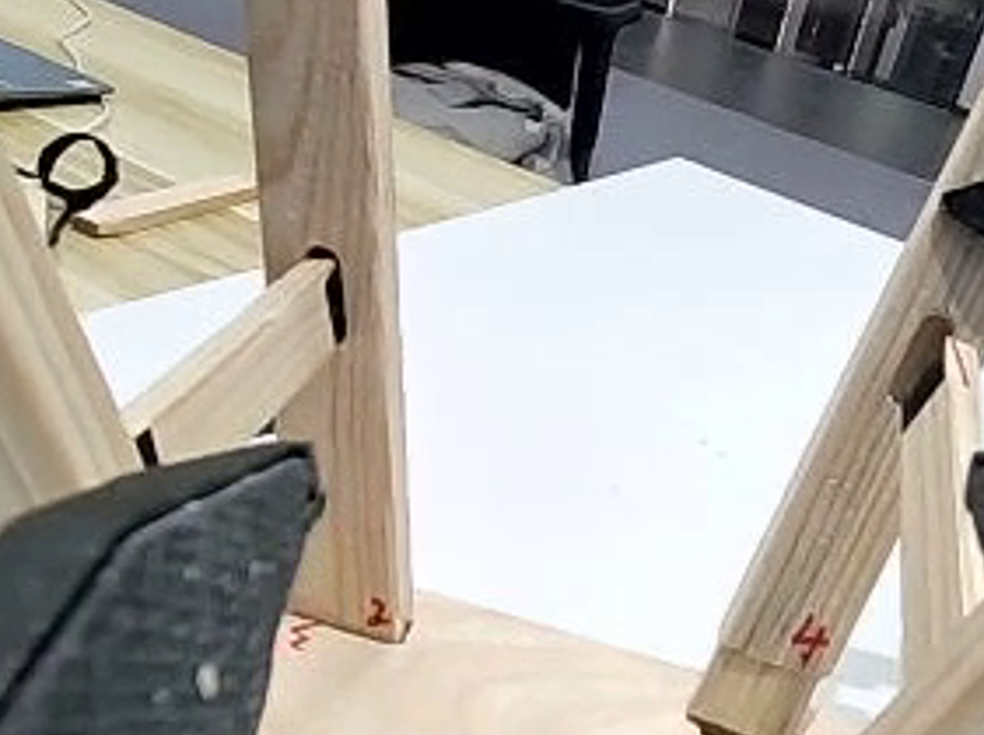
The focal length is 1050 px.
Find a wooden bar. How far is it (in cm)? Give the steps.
Location: (250, 369)
Opposite edges: (217, 334), (278, 407)
Apparent size = sqrt((278 - 217)^2 + (407 - 334)^2) = 95 px
True size: about 1.8 cm
Depth = focal length * true size / apparent size = 1050 * 1.8 / 95 = 19.9 cm
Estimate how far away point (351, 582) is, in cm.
32.4
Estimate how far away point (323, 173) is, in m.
0.24
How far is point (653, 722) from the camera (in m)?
0.33
